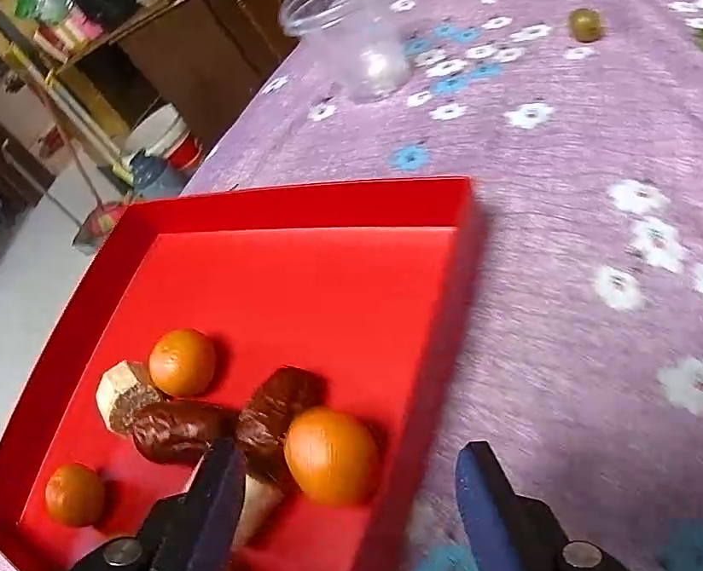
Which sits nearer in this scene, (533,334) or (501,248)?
(533,334)

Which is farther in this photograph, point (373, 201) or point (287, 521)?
point (373, 201)

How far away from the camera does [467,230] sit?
21.5 centimetres

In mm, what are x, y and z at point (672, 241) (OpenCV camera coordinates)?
(136, -20, 192)

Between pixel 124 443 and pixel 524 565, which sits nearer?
pixel 524 565

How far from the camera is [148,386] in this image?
242 millimetres

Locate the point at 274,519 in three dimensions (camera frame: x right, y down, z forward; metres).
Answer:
(-0.031, 0.094, 0.195)

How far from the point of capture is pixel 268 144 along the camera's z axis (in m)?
0.375

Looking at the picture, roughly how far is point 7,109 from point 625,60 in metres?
4.809

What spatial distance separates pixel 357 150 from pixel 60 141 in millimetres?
4223

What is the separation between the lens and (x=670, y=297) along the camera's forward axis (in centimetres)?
18.0

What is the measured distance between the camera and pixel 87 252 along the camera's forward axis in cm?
220.9

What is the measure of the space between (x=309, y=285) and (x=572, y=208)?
0.135 metres

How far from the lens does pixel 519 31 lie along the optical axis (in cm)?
33.9

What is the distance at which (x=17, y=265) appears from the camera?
2.701m

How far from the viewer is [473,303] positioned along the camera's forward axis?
22.2cm

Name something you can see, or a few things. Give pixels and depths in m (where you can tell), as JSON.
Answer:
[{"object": "small green olive-like fruit", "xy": [585, 25], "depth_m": 0.289}, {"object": "red tray", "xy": [304, 204], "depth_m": 0.273}, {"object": "clear plastic jar", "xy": [346, 25]}]

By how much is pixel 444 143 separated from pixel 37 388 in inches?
11.11
